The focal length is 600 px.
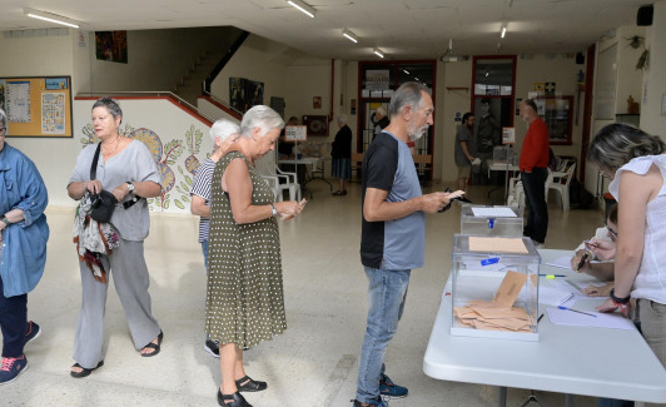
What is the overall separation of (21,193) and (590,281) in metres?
2.91

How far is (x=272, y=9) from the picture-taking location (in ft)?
24.9

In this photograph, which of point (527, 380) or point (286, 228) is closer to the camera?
point (527, 380)

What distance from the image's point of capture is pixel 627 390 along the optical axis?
5.95 ft

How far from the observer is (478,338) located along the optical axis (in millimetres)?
2118

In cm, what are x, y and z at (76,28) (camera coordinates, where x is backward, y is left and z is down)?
(-879, 388, -265)

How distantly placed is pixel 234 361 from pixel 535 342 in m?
1.47

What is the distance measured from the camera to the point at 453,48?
12.2 m

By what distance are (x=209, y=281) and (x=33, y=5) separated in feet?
19.2

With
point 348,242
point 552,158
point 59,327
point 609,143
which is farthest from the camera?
point 552,158

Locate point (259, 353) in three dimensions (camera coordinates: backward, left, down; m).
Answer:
(-3.75, 0.46, 0.93)

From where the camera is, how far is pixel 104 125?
3.20 meters

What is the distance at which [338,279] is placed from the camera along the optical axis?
18.0 feet

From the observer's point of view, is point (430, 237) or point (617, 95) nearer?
point (430, 237)

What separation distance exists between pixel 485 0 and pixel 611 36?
12.5 ft

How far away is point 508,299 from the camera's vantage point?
7.36 feet

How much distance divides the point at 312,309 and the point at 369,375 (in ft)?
5.80

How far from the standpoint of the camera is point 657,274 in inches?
88.6

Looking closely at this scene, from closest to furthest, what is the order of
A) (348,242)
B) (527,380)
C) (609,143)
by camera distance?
(527,380) → (609,143) → (348,242)

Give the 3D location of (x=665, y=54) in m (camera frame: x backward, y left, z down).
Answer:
(-7.41, -3.88, -1.76)

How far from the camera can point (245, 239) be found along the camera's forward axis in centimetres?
276

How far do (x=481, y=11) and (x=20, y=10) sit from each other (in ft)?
19.3
